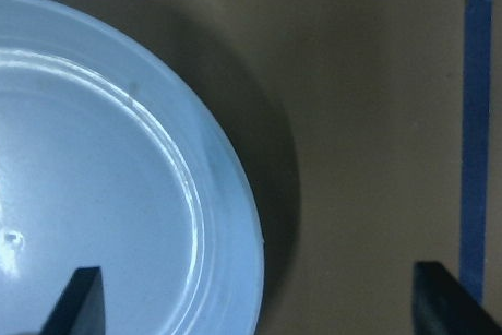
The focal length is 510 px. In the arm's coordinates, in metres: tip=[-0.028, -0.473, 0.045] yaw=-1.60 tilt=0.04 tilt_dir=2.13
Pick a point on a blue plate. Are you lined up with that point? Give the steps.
Blue plate: pixel (31, 180)
Where the gripper would land: (252, 243)
Error right in the picture ≈ -0.087 m
Error up in the picture ≈ 0.019 m
Picture right, in the arm's axes = (cos(yaw), sin(yaw)) = (cos(-1.60), sin(-1.60)) = (-0.029, -1.000)
Picture up, in the arm's axes = (-sin(yaw), cos(yaw)) = (1.000, -0.029)
Move = error right * picture right + error up * picture up = -0.087 * (-0.029, -1.000) + 0.019 * (1.000, -0.029) = (0.022, 0.086) m
New position = tip + move = (-0.028, -0.473) + (0.022, 0.086) = (-0.006, -0.387) m
Distance to move = sqrt(0.022^2 + 0.086^2) = 0.089 m
Lined up (within 0.02 m)? 0.089 >= 0.02, so no
